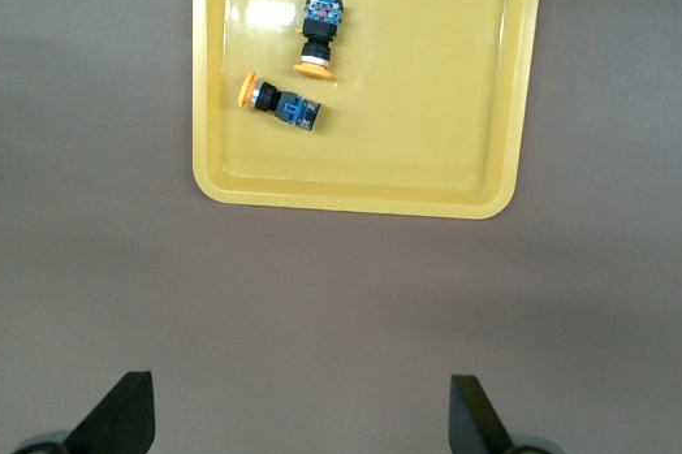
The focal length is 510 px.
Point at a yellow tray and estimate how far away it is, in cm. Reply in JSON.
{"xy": [417, 135], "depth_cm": 53.4}
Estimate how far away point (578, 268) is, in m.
0.552
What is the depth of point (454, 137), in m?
0.532
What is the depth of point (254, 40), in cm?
52.2
